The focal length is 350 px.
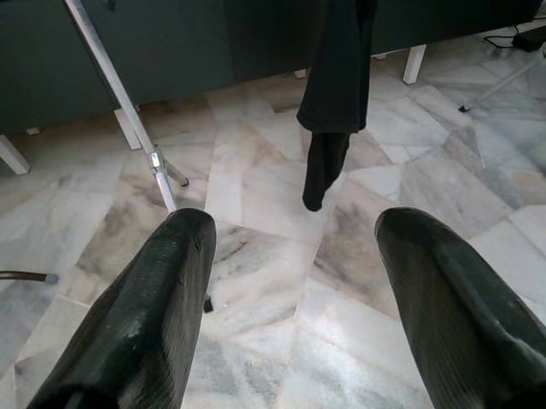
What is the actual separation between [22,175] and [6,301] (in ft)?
1.642

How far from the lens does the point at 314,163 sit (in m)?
0.788

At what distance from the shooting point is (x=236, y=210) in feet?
3.401

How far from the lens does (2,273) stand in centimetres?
84.1

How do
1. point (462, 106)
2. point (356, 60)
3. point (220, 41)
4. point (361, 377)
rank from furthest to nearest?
point (462, 106) > point (220, 41) > point (361, 377) > point (356, 60)

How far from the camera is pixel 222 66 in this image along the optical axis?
103.2 centimetres

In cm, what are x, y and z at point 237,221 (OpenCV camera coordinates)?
(-11.3, 5.0, 100.7)

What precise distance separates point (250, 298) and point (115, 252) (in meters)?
0.409

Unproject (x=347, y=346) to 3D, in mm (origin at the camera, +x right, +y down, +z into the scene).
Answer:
(156, 313, 767)

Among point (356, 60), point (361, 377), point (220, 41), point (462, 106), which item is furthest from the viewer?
point (462, 106)

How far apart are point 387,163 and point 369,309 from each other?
518 millimetres

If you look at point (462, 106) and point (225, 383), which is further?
point (462, 106)

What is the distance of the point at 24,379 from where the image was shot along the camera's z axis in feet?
2.501

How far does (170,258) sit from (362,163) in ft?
3.690

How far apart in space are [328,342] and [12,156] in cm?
115.5

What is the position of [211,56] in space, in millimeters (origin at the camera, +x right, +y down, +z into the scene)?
(-189, -428, 998)

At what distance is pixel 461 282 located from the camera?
0.064 meters

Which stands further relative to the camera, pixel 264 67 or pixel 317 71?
pixel 264 67

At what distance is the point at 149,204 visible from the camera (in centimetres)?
106.9

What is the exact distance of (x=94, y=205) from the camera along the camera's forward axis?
1082mm

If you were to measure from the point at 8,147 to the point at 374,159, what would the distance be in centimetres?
119.5

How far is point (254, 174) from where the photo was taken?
1132 millimetres

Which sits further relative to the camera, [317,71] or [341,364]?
[341,364]
